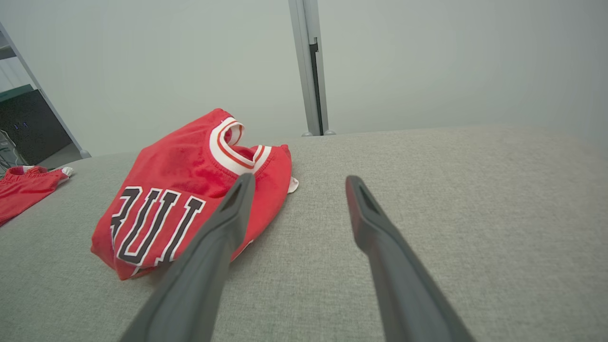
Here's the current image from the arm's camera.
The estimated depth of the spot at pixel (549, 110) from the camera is 56.1 cm.
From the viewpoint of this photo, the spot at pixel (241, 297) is 18.0 cm away.
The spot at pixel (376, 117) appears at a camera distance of 66.1 cm.
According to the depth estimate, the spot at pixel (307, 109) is 68.4 cm from the camera.
